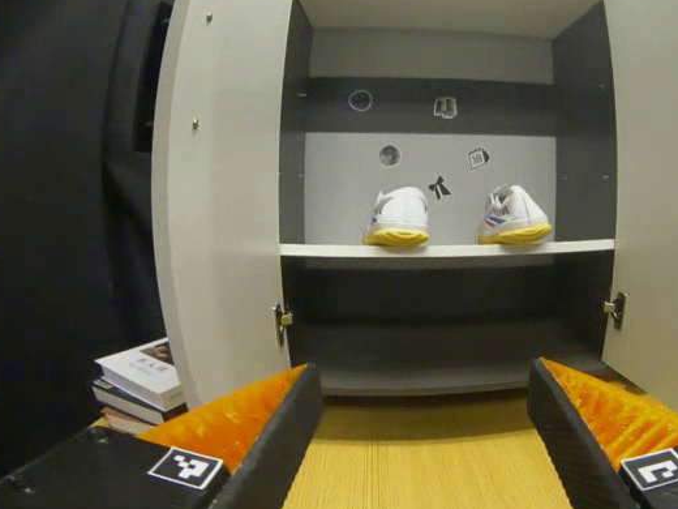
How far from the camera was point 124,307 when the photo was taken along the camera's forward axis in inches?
38.20

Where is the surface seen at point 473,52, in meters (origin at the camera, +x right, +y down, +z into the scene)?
(0.240, -0.426, 0.662)

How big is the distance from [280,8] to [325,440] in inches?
25.54

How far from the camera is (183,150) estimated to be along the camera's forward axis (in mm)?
272

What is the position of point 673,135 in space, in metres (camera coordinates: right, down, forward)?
(0.345, -0.131, 0.314)

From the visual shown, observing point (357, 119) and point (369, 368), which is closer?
point (369, 368)

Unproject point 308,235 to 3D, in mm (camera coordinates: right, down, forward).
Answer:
(-59, -39, 795)

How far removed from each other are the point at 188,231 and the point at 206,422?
203 mm

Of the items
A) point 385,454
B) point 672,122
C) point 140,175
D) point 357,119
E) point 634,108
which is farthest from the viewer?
point 140,175

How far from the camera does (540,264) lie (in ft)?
2.318

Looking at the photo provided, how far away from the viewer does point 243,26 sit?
33.6 cm

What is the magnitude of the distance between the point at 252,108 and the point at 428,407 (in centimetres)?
53.6

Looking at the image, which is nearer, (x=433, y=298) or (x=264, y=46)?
(x=264, y=46)

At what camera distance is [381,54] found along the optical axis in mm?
680

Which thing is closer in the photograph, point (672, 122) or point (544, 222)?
point (672, 122)

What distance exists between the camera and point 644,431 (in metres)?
0.083

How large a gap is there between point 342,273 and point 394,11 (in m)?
0.522

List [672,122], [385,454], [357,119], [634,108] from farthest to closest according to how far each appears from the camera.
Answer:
[357,119], [385,454], [634,108], [672,122]

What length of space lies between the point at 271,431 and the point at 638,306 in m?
0.474

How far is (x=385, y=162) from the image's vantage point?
29.17 inches

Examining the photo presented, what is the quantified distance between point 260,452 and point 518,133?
0.767 metres

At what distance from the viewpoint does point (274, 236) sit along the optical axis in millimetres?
518

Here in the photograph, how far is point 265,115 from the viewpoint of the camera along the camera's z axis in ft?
1.459
